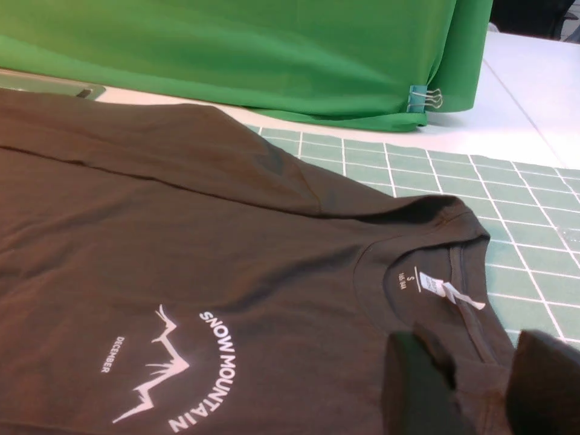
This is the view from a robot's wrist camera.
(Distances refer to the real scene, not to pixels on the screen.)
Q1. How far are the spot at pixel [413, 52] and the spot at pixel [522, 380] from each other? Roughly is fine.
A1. 59 cm

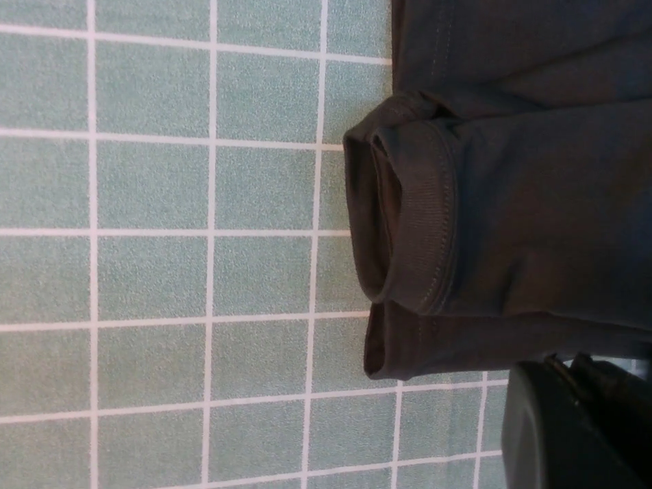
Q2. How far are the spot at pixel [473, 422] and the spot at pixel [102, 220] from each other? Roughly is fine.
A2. 21 cm

